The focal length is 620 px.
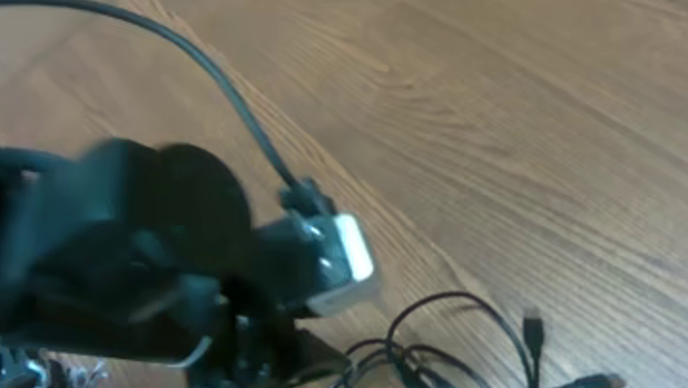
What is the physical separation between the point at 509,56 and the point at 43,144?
61.1 cm

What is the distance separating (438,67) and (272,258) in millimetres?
428

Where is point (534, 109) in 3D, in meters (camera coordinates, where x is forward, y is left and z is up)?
(0.626, -0.197, 0.087)

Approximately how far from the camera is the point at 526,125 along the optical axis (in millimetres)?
620

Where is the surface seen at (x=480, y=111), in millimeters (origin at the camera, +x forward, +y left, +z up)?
(646, -146, 87)

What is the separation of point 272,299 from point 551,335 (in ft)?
0.939

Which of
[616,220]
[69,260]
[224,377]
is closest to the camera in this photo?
[69,260]

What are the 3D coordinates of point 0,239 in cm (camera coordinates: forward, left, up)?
(26.1, 13.7, -1.8)

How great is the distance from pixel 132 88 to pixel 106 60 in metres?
0.088

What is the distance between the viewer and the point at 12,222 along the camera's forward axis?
260 millimetres

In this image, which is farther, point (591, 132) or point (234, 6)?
point (234, 6)

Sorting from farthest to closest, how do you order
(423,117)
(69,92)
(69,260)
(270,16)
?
(69,92)
(270,16)
(423,117)
(69,260)

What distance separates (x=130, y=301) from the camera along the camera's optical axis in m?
0.265

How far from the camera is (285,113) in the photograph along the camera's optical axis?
73.6 centimetres

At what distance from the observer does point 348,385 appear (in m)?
0.554

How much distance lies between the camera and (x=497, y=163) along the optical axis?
610 millimetres

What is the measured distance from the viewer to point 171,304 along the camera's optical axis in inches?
10.95

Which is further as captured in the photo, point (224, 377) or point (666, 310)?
point (666, 310)

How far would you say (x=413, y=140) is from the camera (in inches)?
25.85

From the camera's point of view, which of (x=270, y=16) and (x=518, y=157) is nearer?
(x=518, y=157)

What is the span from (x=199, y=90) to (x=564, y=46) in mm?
449

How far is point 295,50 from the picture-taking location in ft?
2.567

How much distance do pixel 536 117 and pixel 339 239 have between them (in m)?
0.372
